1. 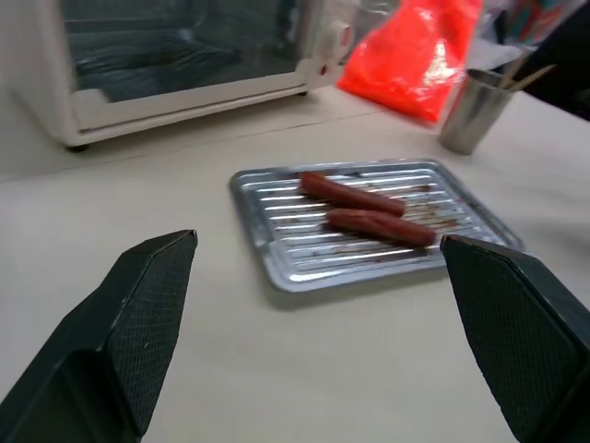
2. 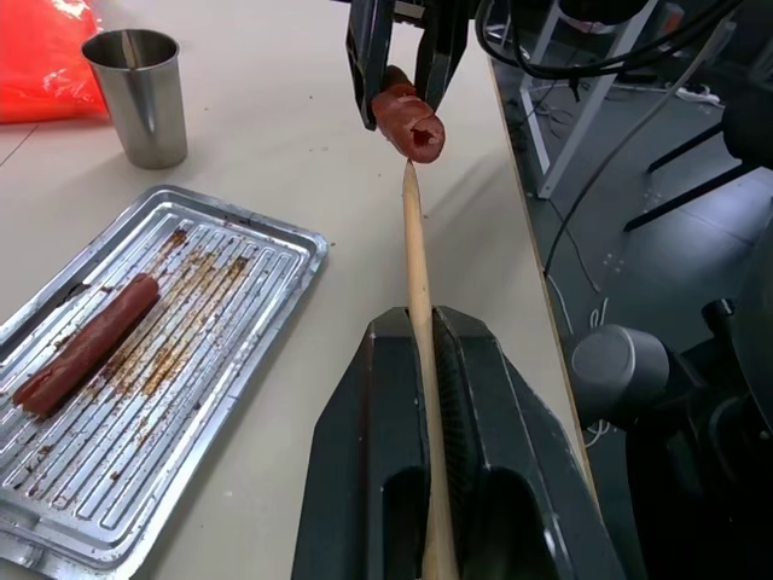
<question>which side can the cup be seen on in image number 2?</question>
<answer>left</answer>
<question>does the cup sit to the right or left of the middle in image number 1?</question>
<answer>right</answer>
